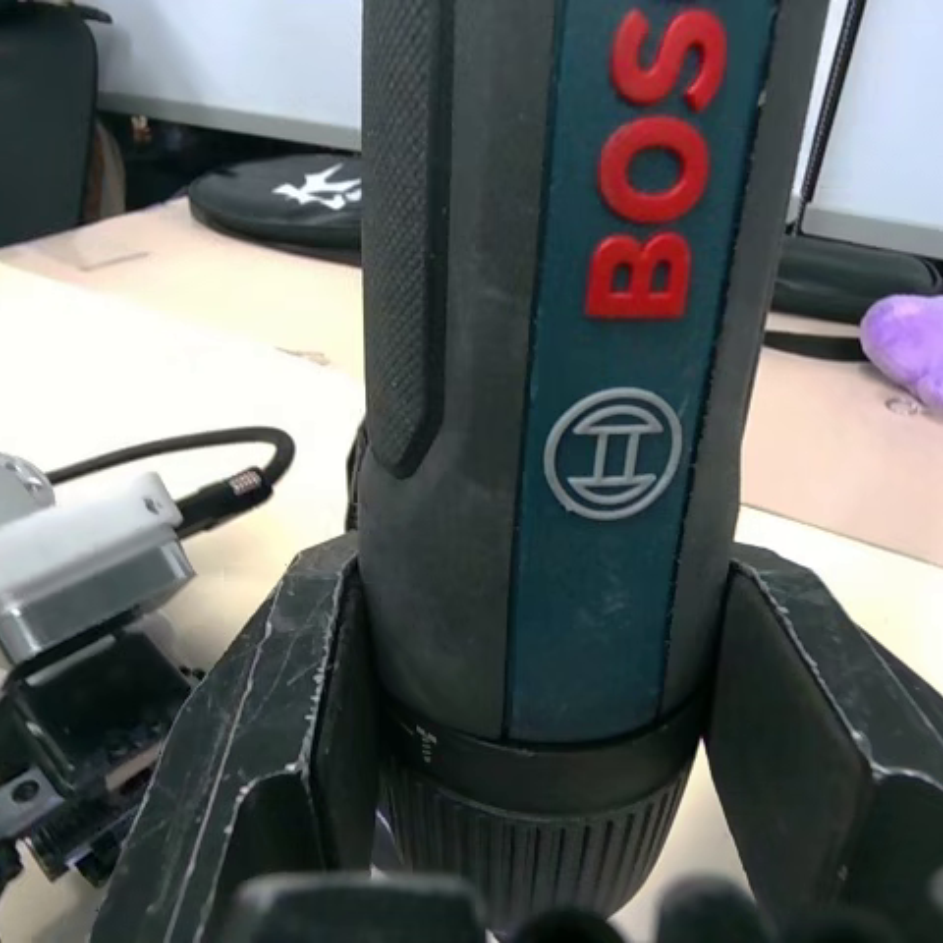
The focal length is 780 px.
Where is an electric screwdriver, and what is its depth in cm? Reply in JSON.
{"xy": [582, 158], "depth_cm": 5.6}
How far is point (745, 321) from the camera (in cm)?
6.4
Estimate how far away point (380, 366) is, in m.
0.07
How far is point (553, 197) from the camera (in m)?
0.06
